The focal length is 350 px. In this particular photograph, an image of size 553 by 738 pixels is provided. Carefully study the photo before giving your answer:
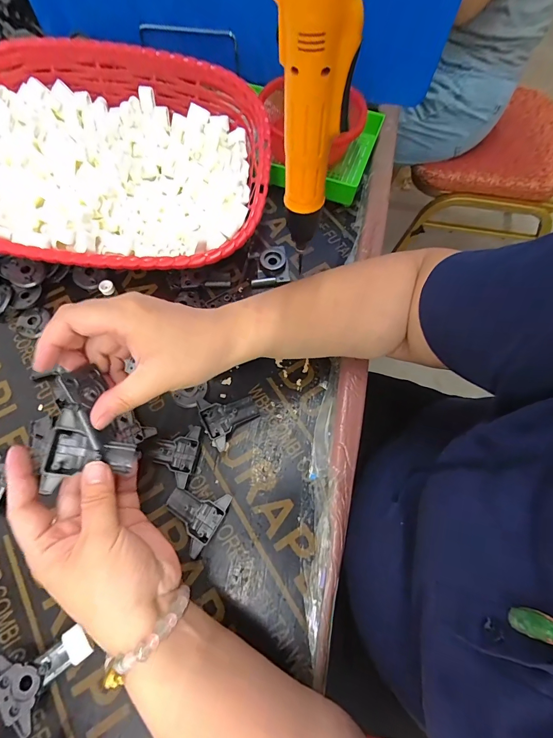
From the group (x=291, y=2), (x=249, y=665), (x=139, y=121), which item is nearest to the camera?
(x=291, y=2)

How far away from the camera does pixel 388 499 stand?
36.4 centimetres

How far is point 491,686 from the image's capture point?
0.618 ft

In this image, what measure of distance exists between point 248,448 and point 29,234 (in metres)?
0.321

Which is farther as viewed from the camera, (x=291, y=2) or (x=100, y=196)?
(x=100, y=196)

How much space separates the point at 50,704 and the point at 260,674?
18.5 cm

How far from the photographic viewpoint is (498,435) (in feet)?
0.778

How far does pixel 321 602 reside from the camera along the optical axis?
0.313 m

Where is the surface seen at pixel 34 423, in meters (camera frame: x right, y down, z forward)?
(-0.260, 0.058, 0.362)

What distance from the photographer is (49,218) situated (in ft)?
1.174

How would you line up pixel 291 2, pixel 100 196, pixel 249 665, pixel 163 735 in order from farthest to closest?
pixel 100 196 > pixel 249 665 > pixel 163 735 > pixel 291 2

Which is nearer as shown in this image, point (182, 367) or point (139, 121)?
point (182, 367)

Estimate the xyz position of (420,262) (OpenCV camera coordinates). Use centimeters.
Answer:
(13.7, -10.3, 34.8)

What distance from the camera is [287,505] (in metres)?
0.345

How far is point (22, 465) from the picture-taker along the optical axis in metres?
0.248

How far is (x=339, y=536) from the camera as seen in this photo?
1.089 feet

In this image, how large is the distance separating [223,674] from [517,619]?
17.9cm

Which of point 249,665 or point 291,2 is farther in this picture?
point 249,665

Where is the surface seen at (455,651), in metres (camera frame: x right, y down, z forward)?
(0.104, 0.166, 0.211)

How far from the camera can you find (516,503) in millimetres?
212

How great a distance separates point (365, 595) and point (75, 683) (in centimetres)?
26.9

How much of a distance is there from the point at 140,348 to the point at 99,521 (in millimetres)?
120
